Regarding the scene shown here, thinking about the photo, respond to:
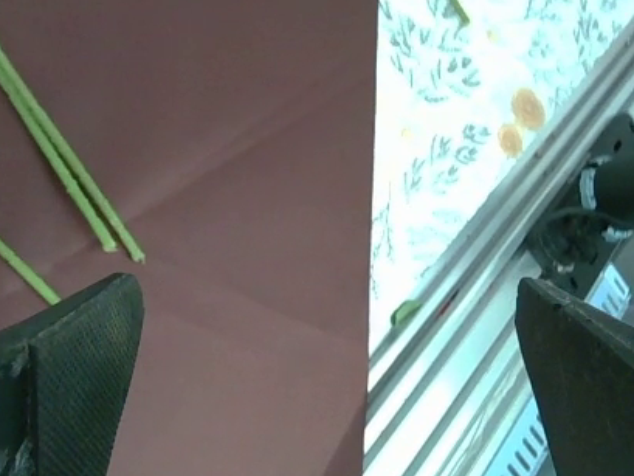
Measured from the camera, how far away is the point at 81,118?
0.32 m

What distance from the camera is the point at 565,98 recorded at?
0.53 metres

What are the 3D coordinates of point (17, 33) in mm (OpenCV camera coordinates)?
(-154, -105, 307)

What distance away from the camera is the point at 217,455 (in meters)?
0.32

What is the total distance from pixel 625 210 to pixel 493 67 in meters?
0.15

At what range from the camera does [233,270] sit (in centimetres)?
34.4

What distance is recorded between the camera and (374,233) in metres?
0.40

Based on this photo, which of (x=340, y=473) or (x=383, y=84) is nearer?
(x=340, y=473)

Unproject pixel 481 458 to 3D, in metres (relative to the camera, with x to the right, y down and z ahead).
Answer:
(0.110, 0.147, 0.410)

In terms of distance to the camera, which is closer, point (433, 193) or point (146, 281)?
point (146, 281)

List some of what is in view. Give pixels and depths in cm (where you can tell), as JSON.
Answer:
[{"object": "aluminium frame rail", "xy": [512, 289]}, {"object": "paper", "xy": [220, 73], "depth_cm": 36.1}]

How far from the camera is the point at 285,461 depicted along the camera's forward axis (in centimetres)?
34.1

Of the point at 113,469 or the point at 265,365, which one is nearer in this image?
the point at 113,469

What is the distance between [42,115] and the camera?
0.30 metres

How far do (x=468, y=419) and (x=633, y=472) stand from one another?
33.5cm

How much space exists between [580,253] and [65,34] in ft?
1.31

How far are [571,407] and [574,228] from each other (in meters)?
0.40

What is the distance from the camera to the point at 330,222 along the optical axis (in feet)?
1.25
